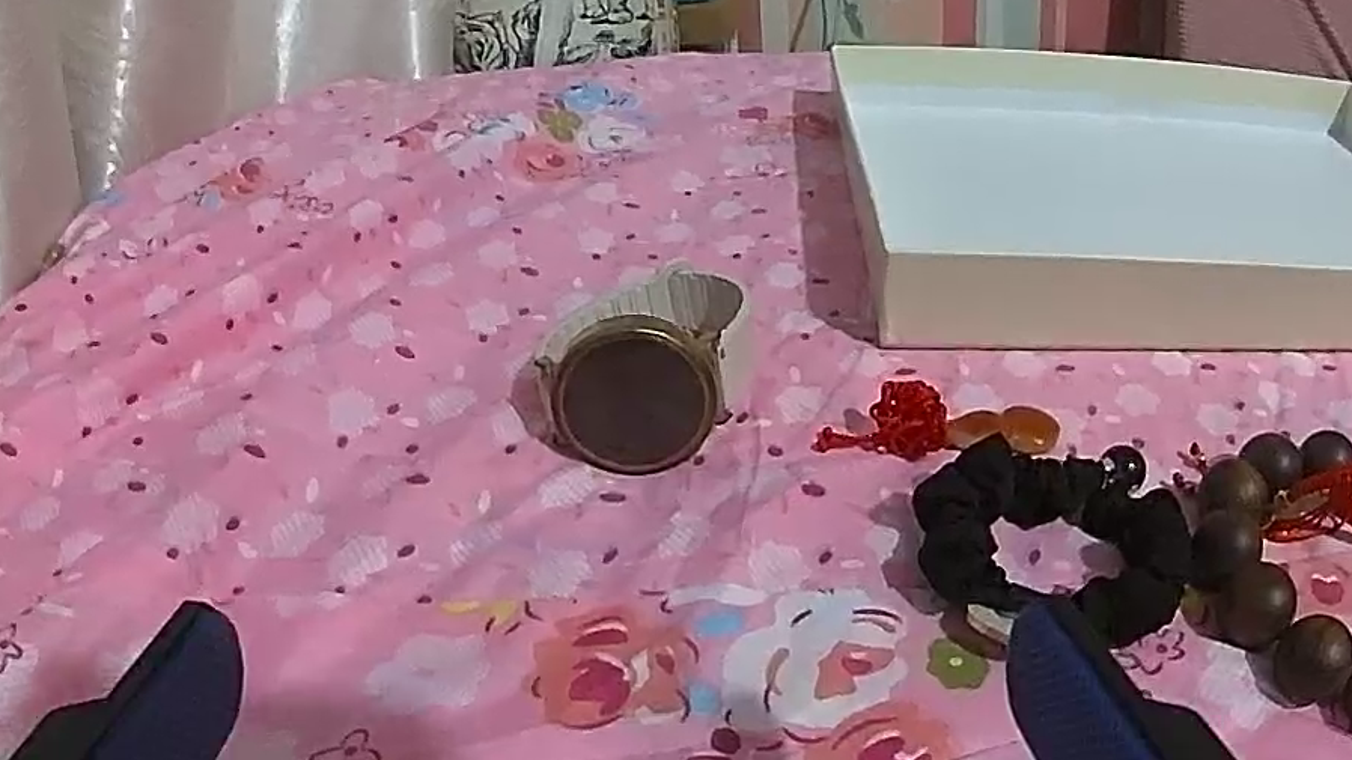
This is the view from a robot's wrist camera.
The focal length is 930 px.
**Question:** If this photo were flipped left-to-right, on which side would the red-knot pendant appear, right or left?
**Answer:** left

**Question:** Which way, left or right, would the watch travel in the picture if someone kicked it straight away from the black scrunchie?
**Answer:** left

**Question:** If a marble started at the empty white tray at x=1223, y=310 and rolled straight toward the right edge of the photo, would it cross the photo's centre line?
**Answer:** no

